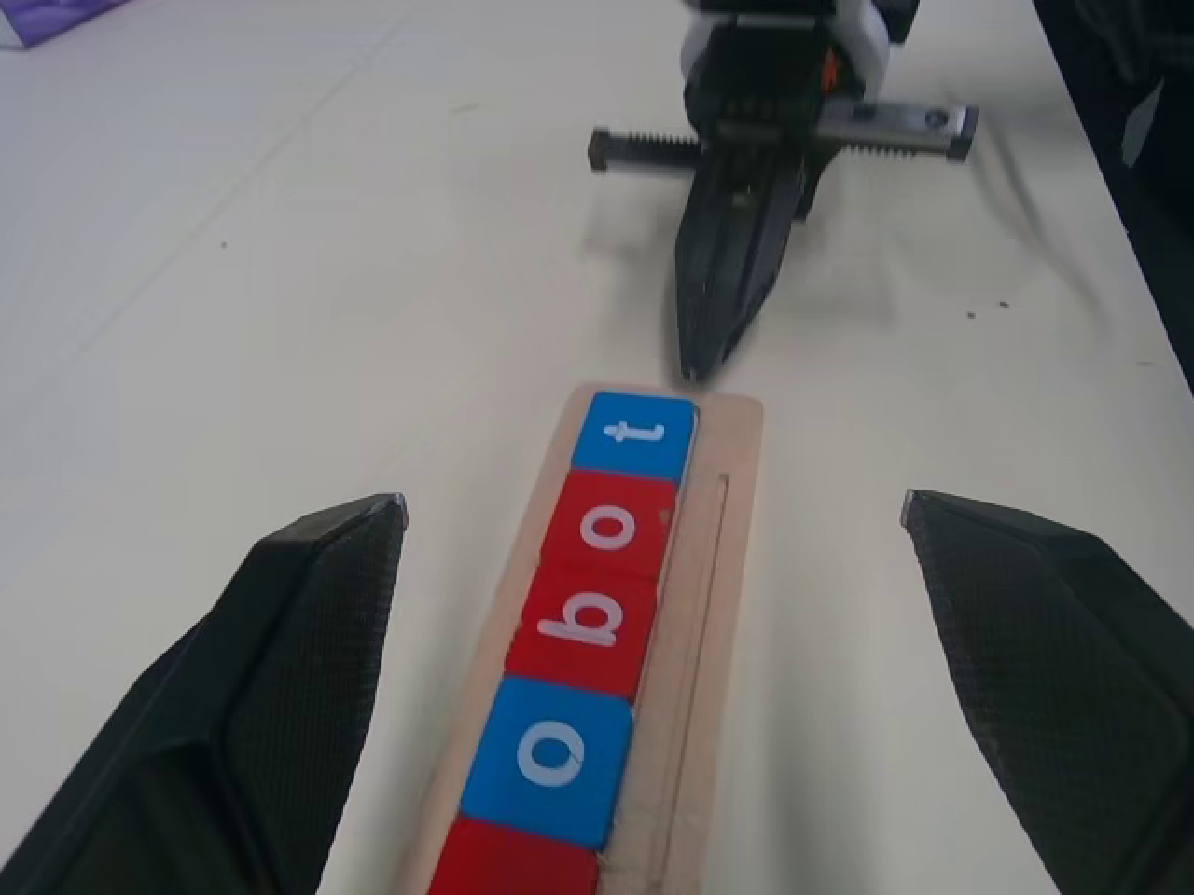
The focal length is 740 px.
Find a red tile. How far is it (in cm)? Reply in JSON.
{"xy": [487, 858], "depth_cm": 15.1}
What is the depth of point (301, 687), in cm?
6.9
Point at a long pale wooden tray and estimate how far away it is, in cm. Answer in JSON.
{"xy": [653, 856], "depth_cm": 15.6}
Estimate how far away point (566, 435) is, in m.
0.237
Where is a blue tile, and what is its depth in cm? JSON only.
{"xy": [545, 778], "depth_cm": 16.0}
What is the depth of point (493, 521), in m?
0.220
